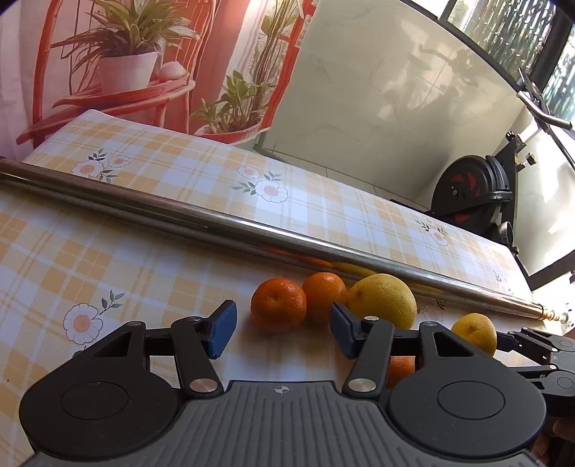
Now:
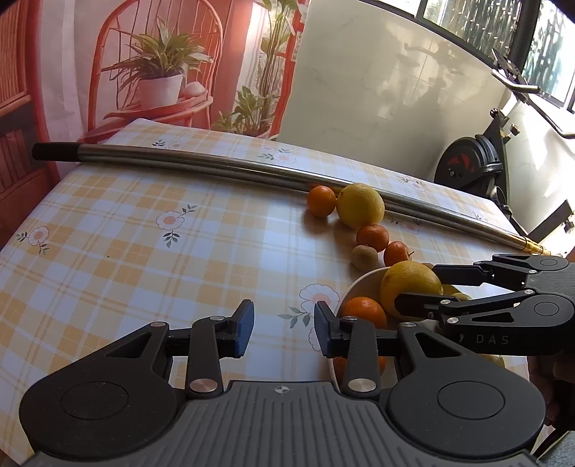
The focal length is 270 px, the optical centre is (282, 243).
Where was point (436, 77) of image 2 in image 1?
[449, 85]
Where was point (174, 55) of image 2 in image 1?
[148, 28]
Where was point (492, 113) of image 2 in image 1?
[509, 136]
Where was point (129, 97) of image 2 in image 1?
[86, 79]
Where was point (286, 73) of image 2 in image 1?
[287, 60]
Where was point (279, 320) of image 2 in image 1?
out of view
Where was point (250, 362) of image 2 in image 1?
out of view
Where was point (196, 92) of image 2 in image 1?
[174, 75]
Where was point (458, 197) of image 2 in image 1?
[479, 248]
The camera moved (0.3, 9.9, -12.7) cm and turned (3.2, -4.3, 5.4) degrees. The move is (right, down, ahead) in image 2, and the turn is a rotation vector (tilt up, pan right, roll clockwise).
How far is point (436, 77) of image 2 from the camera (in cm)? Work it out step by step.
Match in image 1: (449, 85)
Lens distortion: too large to triangulate
Depth by eye ≈ 109.4 cm
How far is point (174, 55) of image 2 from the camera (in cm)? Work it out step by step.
Match in image 1: (148, 28)
Lens distortion: too large to triangulate
Depth by eye ≈ 52.0 cm
